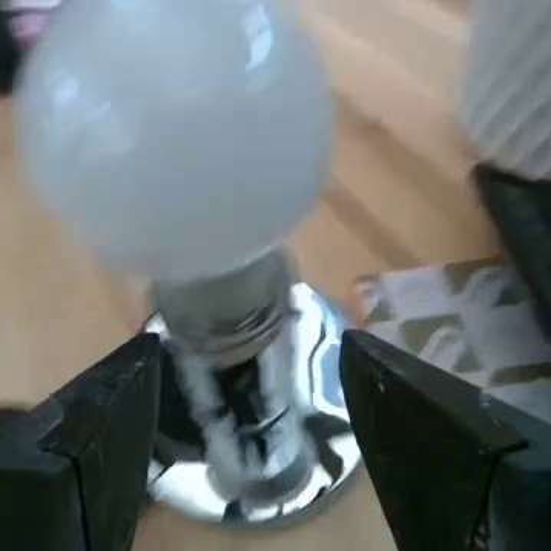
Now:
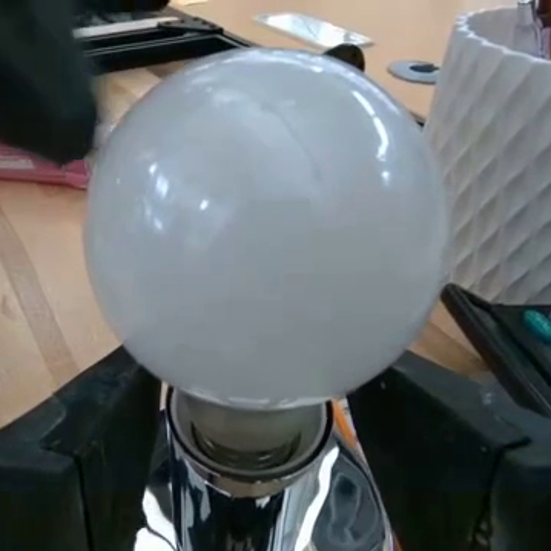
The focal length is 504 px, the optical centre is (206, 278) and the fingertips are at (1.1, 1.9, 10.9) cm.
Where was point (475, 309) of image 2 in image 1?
[507, 190]
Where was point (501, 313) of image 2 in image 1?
[539, 191]
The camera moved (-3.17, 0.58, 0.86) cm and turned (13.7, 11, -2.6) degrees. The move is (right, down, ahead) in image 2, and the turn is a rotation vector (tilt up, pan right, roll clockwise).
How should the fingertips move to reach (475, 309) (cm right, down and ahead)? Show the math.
In image 1: (507, 190)
Lens distortion: small
With the camera's turn undone = (507, 190) rotated by (-13.7, -11, 2.6) degrees = (386, 324)
Shift in x = 386 - 475 = -89 px
Pixels from centre = 386 - 206 = 180 px
Depth = (focal length * move right - pixels from centre * move ahead) / shift = (504 * (-3.17) - 180 * 0.86) / (-89) = (-1597.68 - 154.8) / (-89) = -1752.48 / (-89) = 19.7 cm
Right of the camera = (x - centre x) * depth / focal length = (475 - 206) * 19.7 / 504 = 10.5 cm
Down from the camera = (y - centre y) * depth / focal length = (309 - 278) * 19.7 / 504 = 1.2 cm
Offset = (right, down, depth) - fingertips = (10.5, 1.2, 19.7) - (1.1, 1.9, 10.9) = (9.4, -0.7, 8.8) cm
Would the fingertips close on that exact spot? no
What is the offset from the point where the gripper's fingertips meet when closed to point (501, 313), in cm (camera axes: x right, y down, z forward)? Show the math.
In image 1: (539, 191)
Lens distortion: small
With the camera's turn undone = (539, 191) rotated by (-13.7, -11, 2.6) degrees = (413, 327)
Shift in x = 413 - 501 = -88 px
Pixels from centre = 413 - 206 = 207 px
Depth = (focal length * move right - pixels from centre * move ahead) / shift = (504 * (-3.17) - 207 * 0.86) / (-88) = (-1597.68 - 178.02) / (-88) = -1775.7 / (-88) = 20.2 cm
Right of the camera = (x - centre x) * depth / focal length = (501 - 206) * 20.2 / 504 = 11.8 cm
Down from the camera = (y - centre y) * depth / focal length = (313 - 278) * 20.2 / 504 = 1.4 cm
Offset = (right, down, depth) - fingertips = (11.8, 1.4, 20.2) - (1.1, 1.9, 10.9) = (10.7, -0.5, 9.3) cm
Would the fingertips close on that exact spot? no
